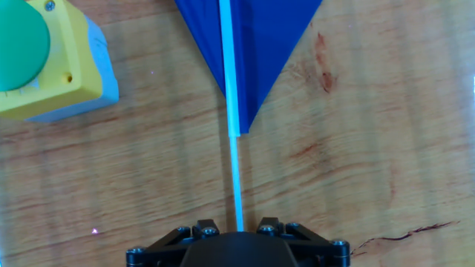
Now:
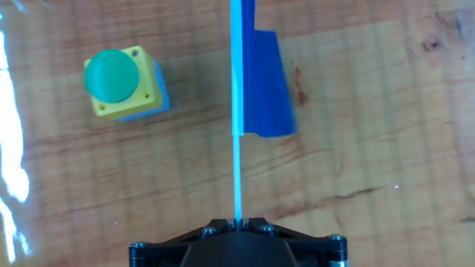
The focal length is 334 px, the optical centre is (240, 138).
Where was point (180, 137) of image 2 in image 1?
[137, 146]
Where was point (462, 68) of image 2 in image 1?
out of view
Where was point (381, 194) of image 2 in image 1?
[453, 232]
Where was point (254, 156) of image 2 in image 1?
[253, 175]
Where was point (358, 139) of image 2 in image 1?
[416, 146]
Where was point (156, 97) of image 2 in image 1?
[87, 80]
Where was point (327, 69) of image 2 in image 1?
[367, 36]
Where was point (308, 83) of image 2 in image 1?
[337, 59]
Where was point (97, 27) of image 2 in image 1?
out of view
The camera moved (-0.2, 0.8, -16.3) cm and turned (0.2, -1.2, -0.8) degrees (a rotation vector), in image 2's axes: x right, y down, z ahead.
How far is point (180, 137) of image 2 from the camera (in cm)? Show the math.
In image 1: (137, 146)
Lens distortion: small
With the camera's turn undone = (137, 146) rotated by (-0.2, 1.2, 0.8) degrees = (144, 146)
Parallax in x = 144 - 180 = -36 px
Pixels from centre = 144 - 240 = -96 px
Depth = (focal length * move right - pixels from centre * move ahead) / parallax = (334 * (-0.2) - (-96) * (-16.3)) / (-36) = (-66.8 - 1564.8) / (-36) = -1631.6 / (-36) = 45.3 cm
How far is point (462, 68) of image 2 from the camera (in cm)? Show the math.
In image 1: out of view, so can't triangulate
Estimated depth ~ 43.3 cm
